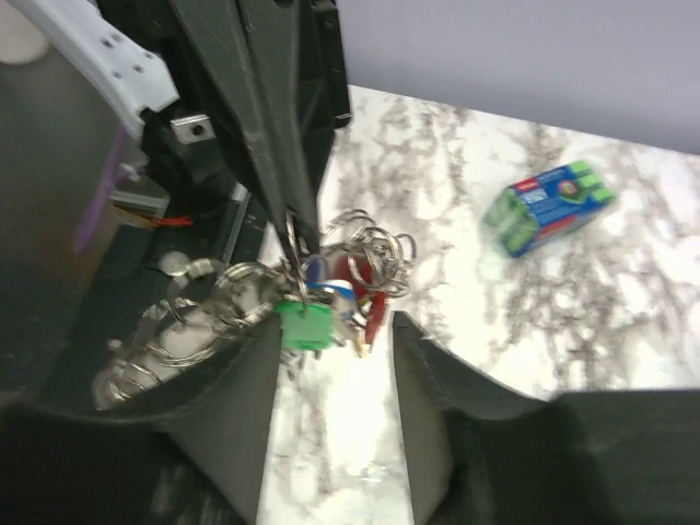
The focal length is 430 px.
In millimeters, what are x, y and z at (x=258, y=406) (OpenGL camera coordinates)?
(-25, -37, -112)

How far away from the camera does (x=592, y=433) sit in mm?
33

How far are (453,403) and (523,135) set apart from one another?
0.644 metres

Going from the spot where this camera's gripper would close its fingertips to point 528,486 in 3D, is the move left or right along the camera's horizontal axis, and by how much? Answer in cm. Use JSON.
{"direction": "right", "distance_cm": 2.5}

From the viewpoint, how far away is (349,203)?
1.764 feet

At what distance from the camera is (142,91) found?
37.1 cm

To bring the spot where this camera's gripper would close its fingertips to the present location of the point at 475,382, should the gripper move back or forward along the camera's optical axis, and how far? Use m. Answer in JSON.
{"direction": "back", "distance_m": 0.064}

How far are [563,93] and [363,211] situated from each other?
0.383 metres

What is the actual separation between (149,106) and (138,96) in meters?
0.011

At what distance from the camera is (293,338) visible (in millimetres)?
151

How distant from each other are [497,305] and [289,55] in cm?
42.1

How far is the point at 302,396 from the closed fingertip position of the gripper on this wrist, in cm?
29.9

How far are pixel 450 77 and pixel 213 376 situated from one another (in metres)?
0.660

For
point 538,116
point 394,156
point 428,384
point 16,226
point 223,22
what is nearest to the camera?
point 428,384

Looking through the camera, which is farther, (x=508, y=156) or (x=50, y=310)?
(x=508, y=156)

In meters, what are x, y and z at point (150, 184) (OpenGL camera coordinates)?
(-0.243, 0.097, -0.513)

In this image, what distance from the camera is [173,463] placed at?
6.1cm

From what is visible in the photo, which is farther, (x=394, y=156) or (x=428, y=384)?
(x=394, y=156)

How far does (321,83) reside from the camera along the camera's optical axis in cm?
17.5

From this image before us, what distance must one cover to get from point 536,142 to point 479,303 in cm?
28.8

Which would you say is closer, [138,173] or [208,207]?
[208,207]

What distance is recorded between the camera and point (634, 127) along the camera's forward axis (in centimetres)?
67.5

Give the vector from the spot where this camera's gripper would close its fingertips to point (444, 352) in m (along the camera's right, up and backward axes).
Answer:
(0.028, -0.002, 0.045)

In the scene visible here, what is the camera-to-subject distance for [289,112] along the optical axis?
0.135 metres

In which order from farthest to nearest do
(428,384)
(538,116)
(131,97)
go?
(538,116) > (131,97) > (428,384)

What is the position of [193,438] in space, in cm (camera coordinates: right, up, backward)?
(-2.5, -2.8, -6.8)

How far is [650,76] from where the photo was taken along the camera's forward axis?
60.1 centimetres
